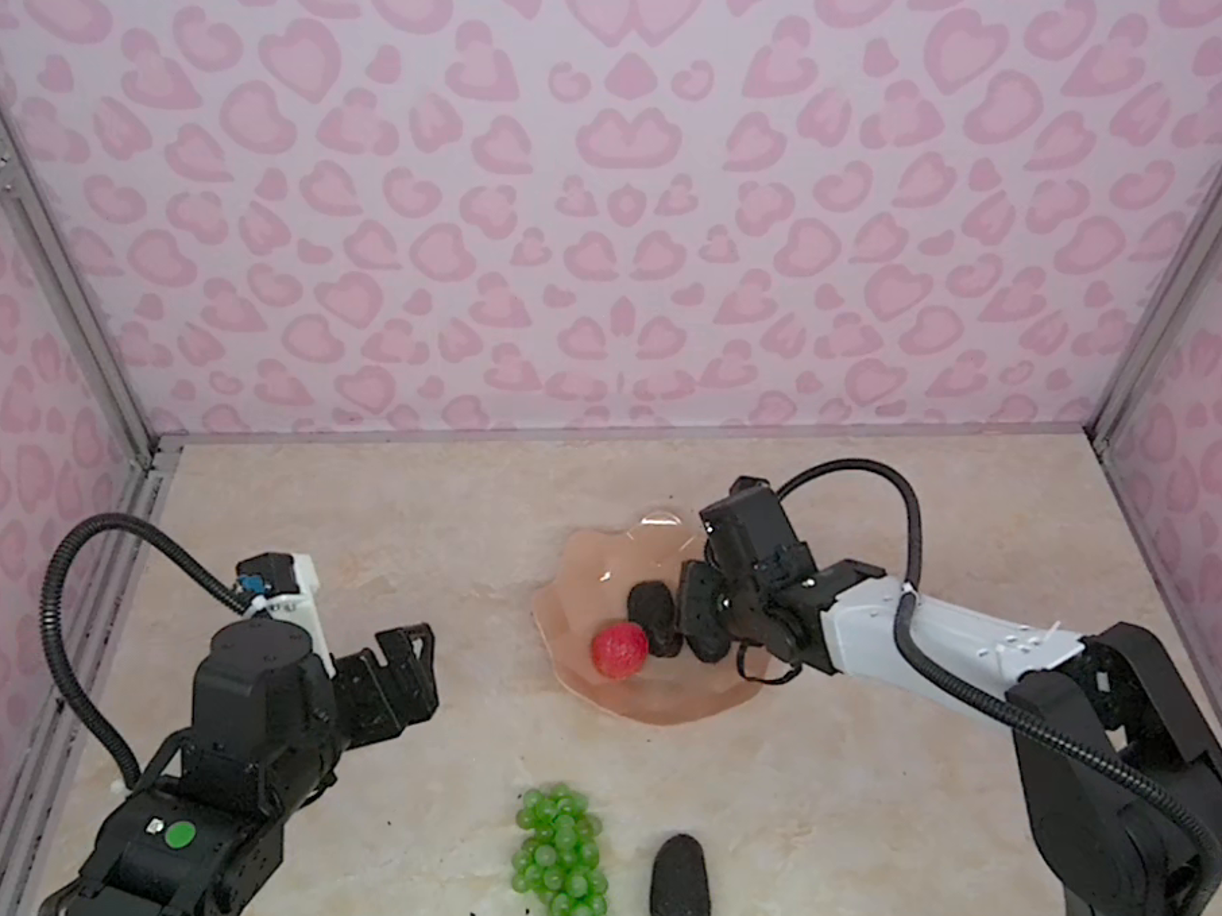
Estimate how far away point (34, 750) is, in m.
1.02
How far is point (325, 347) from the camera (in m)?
1.17
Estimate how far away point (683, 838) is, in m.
0.89
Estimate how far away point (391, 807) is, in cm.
94.0
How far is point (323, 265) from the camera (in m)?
1.09
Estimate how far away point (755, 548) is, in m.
0.78
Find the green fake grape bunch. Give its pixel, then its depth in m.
(560, 862), 0.850 m
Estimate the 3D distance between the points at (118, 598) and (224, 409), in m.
0.27
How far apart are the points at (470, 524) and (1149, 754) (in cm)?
75.3
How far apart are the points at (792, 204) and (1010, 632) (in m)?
0.59
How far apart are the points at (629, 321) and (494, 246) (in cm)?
17.7
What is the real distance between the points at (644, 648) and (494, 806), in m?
0.21
